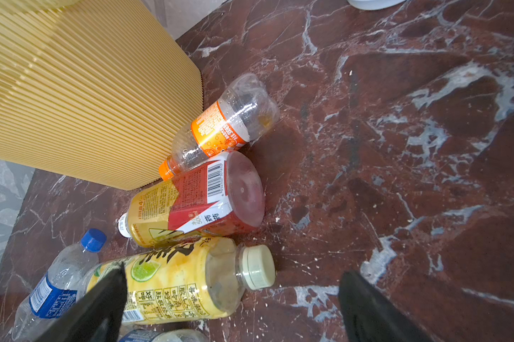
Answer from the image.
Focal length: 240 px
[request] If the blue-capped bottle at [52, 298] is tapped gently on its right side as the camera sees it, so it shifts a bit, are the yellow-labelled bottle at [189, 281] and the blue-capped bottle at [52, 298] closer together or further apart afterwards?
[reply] further apart
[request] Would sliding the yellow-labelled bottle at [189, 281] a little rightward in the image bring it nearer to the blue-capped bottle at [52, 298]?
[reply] no
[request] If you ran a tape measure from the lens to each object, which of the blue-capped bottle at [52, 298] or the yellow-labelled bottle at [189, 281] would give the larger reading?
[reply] the blue-capped bottle
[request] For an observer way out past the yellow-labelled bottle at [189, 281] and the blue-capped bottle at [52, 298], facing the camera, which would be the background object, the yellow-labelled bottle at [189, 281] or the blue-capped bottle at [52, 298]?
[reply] the yellow-labelled bottle
